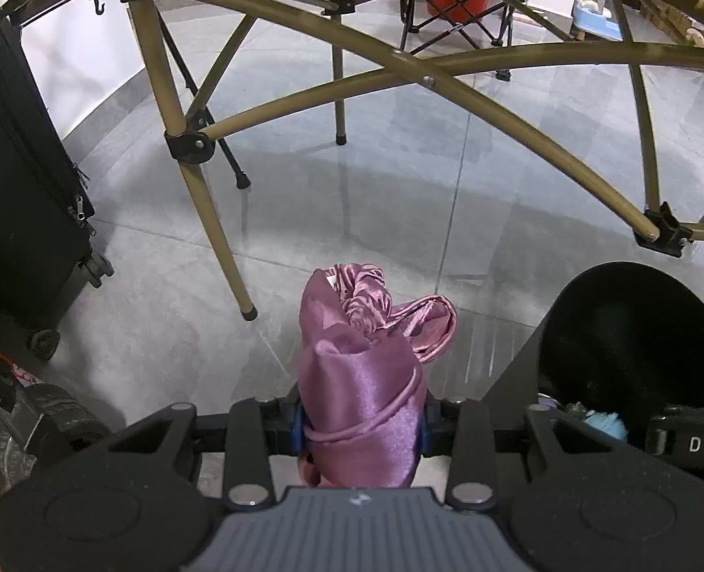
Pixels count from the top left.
I need to know if the spot at pixel (x=292, y=126) is closer than 100cm to the camera. Write 1 for yes and 0 for no. 1
how far away is the spot at pixel (x=441, y=533) from the camera in this shot
No need to be exact. Use a full sentence. The z-distance from the camera to the spot at pixel (x=441, y=533) is 5cm.
Of the spot at pixel (x=507, y=227) and the spot at pixel (x=623, y=319), which has the smaller depth? Use a full sentence. The spot at pixel (x=507, y=227) and the spot at pixel (x=623, y=319) differ in depth, and the closer of them is the spot at pixel (x=623, y=319).
From this vantage point, how far off is the spot at pixel (x=223, y=121)? No need to be exact. Use a full sentence. The spot at pixel (x=223, y=121) lies at roughly 27cm from the camera.
How far is the spot at pixel (x=65, y=368) from me, looking through this camera? No need to be exact. Use a full sentence. The camera is separated from the spot at pixel (x=65, y=368) by 50cm.
Let me know whether the spot at pixel (x=180, y=467) is farther from the camera than 5cm. Write 1 for yes and 0 for no. 1
